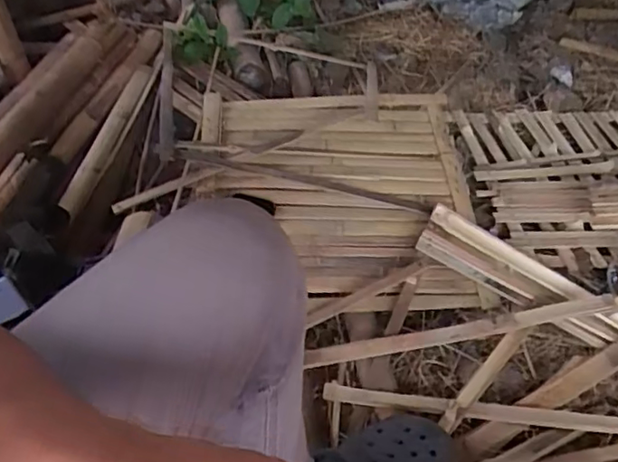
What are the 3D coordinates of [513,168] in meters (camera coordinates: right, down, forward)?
(0.443, -0.135, 1.229)

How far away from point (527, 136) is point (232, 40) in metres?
0.762

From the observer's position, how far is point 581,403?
85.7cm

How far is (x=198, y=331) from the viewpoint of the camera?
14.87 inches

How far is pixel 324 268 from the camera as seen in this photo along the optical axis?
968mm

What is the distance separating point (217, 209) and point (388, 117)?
0.823 metres

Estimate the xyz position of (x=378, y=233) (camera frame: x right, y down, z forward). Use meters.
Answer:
(0.123, 0.004, 1.014)

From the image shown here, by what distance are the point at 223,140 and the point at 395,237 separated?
1.178 ft

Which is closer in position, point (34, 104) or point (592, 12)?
point (34, 104)

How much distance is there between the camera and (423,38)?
1.543 metres

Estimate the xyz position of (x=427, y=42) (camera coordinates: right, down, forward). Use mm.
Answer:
(323, -515, 1542)

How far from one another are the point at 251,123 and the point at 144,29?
13.27 inches

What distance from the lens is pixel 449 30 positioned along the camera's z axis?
1.628m

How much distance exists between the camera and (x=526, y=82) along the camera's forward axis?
5.129 ft

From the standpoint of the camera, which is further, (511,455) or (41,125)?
(41,125)

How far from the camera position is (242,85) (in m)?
1.245

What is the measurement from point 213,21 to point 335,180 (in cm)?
57.5

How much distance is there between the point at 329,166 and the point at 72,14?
0.674 m

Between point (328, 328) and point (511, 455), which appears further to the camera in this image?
point (328, 328)

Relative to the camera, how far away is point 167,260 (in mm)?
394

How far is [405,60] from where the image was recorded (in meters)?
1.587

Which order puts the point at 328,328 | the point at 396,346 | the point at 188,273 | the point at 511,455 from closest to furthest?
the point at 188,273 → the point at 511,455 → the point at 396,346 → the point at 328,328

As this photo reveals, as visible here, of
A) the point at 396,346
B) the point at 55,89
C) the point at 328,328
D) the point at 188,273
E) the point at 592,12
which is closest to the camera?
the point at 188,273
